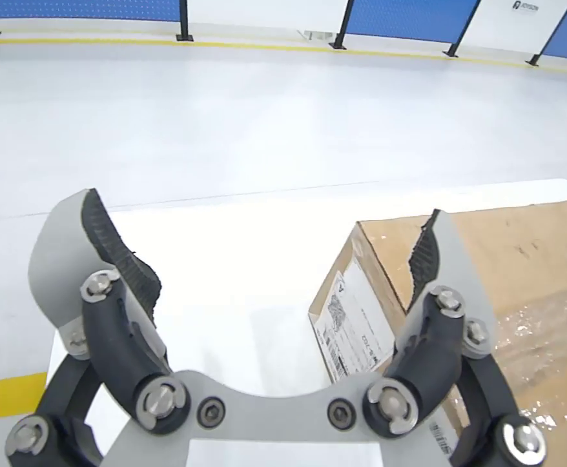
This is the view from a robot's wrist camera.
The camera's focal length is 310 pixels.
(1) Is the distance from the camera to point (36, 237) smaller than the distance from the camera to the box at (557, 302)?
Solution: No.
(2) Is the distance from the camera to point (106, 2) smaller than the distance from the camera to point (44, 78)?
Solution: No.
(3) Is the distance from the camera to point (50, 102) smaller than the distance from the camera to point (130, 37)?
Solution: Yes.
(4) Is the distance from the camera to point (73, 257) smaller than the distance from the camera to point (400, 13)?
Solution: Yes.
